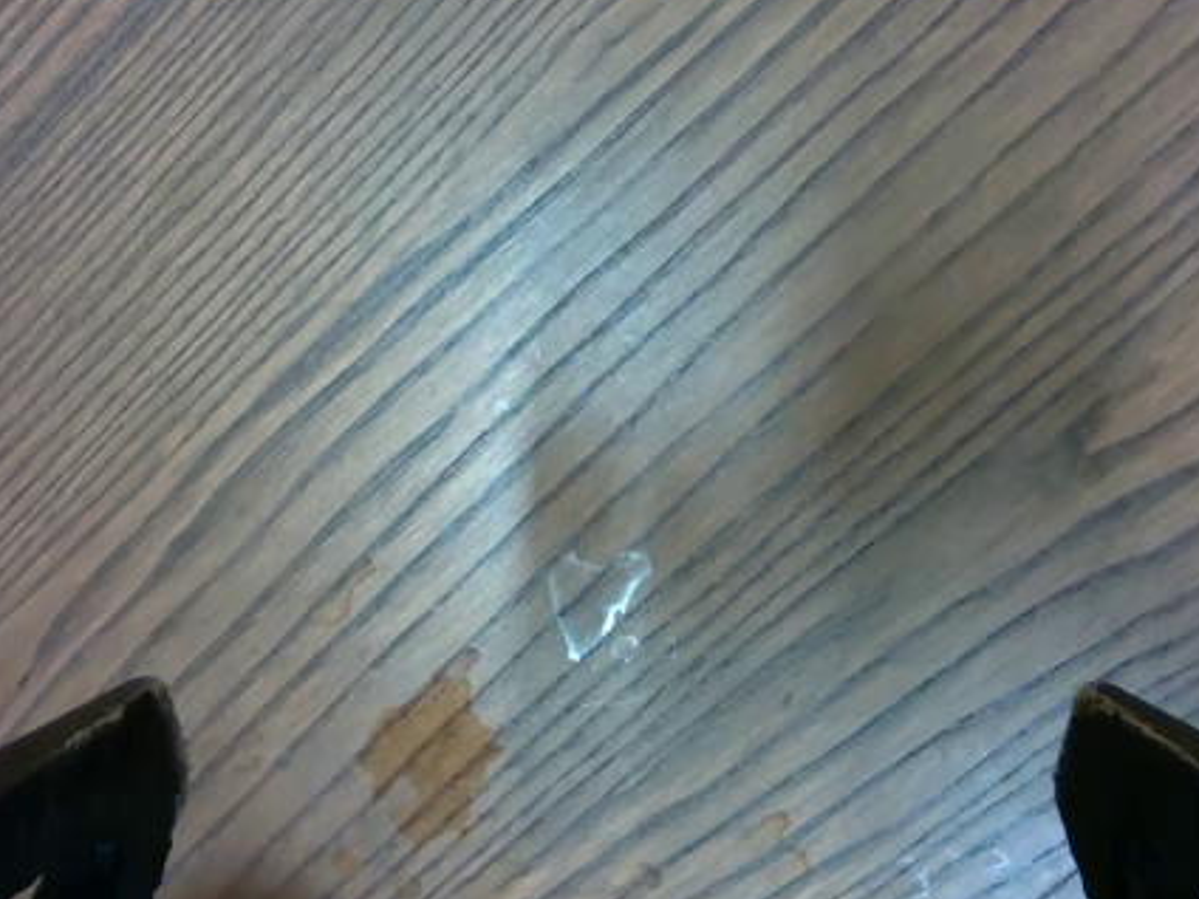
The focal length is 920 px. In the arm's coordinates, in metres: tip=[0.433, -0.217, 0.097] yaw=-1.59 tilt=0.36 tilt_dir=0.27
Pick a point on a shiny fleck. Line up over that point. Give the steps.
Shiny fleck: pixel (603, 595)
Going straight down, the gripper lands at: (670, 518)
Offset right in the image ≈ -0.014 m
Offset up in the image ≈ -0.017 m
Image right, in the arm's axes = (cos(yaw), sin(yaw)) = (cos(-1.59), sin(-1.59)) = (-0.019, -1.000)
Image up, in the arm's axes = (-sin(yaw), cos(yaw)) = (1.000, -0.019)
Move = offset right × image right + offset up × image up = -0.014 × (-0.019, -1.000) + (-0.017) × (1.000, -0.019) = (-0.017, 0.014) m
New position = tip + move = (0.433, -0.217) + (-0.017, 0.014) = (0.416, -0.203) m
Distance to move = √((-0.017)² + 0.014²) = 0.022 m
Lined up before moving (within 0.02 m)? 0.022 ≥ 0.02, so no
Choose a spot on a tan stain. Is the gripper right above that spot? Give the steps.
Tan stain: pixel (428, 744)
Going straight down, the gripper lands at: (670, 518)
Offset right in the image ≈ -0.055 m
Offset up in the image ≈ -0.054 m
Image right, in the arm's axes = (cos(yaw), sin(yaw)) = (cos(-1.59), sin(-1.59)) = (-0.019, -1.000)
Image up, in the arm's axes = (-sin(yaw), cos(yaw)) = (1.000, -0.019)
Move = offset right × image right + offset up × image up = -0.055 × (-0.019, -1.000) + (-0.054) × (1.000, -0.019) = (-0.053, 0.056) m
New position = tip + move = (0.433, -0.217) + (-0.053, 0.056) = (0.380, -0.161) m
Distance to move = √((-0.053)² + 0.056²) = 0.077 m
Lined up (within 0.02 m)? 0.077 ≥ 0.02, so no
